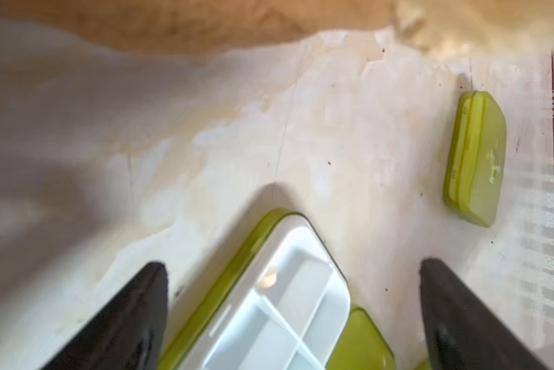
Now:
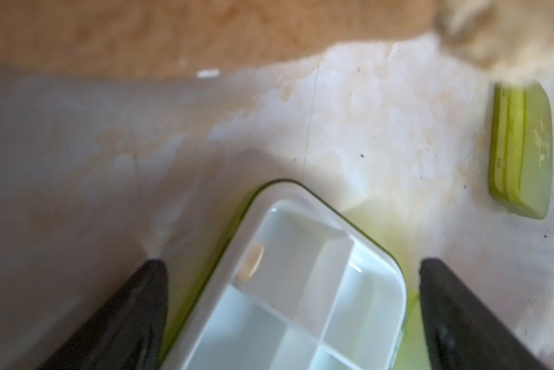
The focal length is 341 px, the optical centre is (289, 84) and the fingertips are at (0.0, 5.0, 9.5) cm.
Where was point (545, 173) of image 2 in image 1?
[495, 187]
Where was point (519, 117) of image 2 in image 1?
[476, 134]
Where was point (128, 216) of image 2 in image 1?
[120, 209]
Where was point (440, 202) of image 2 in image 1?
[398, 208]
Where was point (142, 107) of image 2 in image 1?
[138, 113]
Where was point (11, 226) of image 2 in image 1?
[23, 214]
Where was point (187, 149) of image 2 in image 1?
[175, 152]
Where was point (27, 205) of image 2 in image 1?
[35, 195]
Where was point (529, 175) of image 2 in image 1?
[479, 187]
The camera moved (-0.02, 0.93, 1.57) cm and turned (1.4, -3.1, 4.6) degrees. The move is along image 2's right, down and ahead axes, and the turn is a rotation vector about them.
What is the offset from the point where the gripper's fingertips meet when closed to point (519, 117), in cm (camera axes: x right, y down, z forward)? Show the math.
Match in image 1: (476, 134)
Lens distortion: small
Without the rotation = (476, 134) rotated by (-1.4, 3.1, -4.6) degrees = (505, 128)
Disparity in x = 505 - 519 = -14 px
Pixels from centre = 505 - 289 = 216 px
Depth = (focal length · move right - pixels from centre · move ahead) / disparity = (341 · (-0.02) - 216 · 1.57) / (-14) = (-6.82 - 339.12) / (-14) = -345.94 / (-14) = 24.7 cm
Right of the camera ≈ 16.7 cm
Down from the camera ≈ 2.2 cm
From the fingertips = (right, down, depth) - fingertips = (16.7, 2.2, 24.7) - (0.0, 5.0, 9.5) = (16.7, -2.8, 15.2) cm
Between the fingers? no
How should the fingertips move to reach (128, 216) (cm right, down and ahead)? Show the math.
Match in image 1: (120, 209)
Lens distortion: small
Without the rotation = (120, 209) rotated by (-1.4, 3.1, -4.6) degrees = (152, 228)
Disparity in x = 152 - 128 = 24 px
Pixels from centre = 152 - 289 = -137 px
Depth = (focal length · move right - pixels from centre · move ahead) / disparity = (341 · (-0.02) - (-137) · 1.57) / 24 = (-6.82 - (-215.09)) / 24 = 208.27 / 24 = 8.7 cm
Right of the camera ≈ -4.1 cm
Down from the camera ≈ 3.1 cm
From the fingertips = (right, down, depth) - fingertips = (-4.1, 3.1, 8.7) - (0.0, 5.0, 9.5) = (-4.1, -1.9, -0.8) cm
Between the fingers? no
